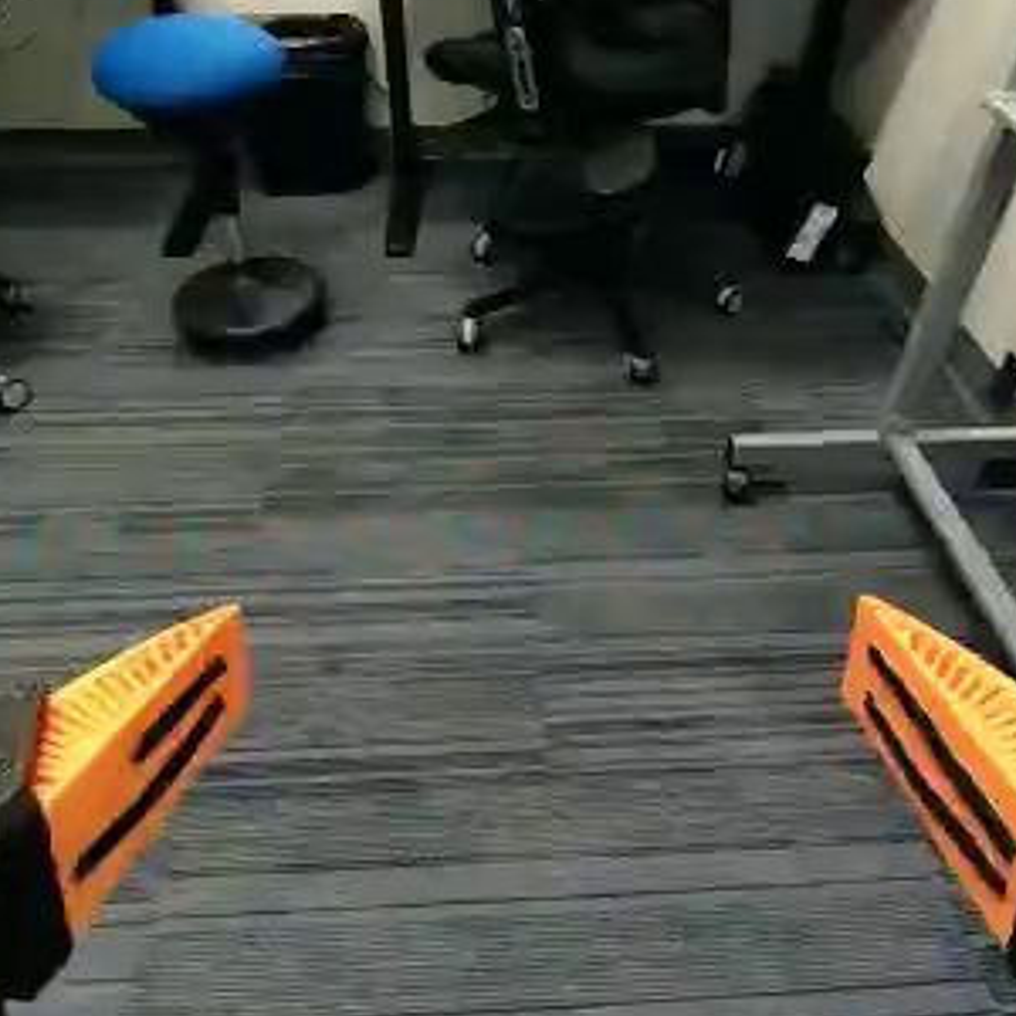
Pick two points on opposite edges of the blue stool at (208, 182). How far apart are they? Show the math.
Real size ≈ 59.5 cm
Edge pixels: (180, 16), (238, 350)
Size in pixels = √((238 − 180)² + (350 − 16)²) = 339 px
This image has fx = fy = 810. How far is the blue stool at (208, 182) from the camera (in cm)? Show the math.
Distance from the camera = focal length × real size ÷ size in pixels = 810 × 59.5 ÷ 339 = 142.2 cm
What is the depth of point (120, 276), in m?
1.914
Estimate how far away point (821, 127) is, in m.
2.006
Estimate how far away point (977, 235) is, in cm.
109.1
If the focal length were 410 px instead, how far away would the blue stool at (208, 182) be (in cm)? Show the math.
Distance from the camera = focal length × real size ÷ size in pixels = 410 × 59.5 ÷ 339 = 72.0 cm
